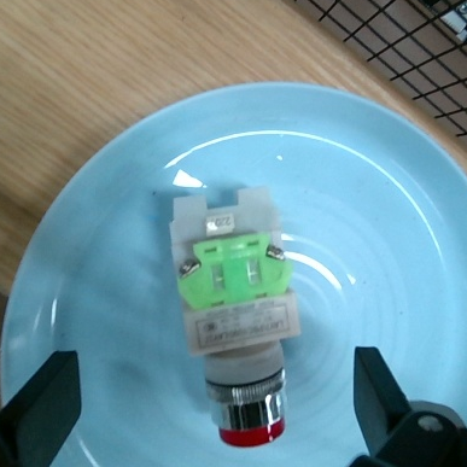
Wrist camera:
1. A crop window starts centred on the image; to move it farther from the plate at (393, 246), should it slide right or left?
left
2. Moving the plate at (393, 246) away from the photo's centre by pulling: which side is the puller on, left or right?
right
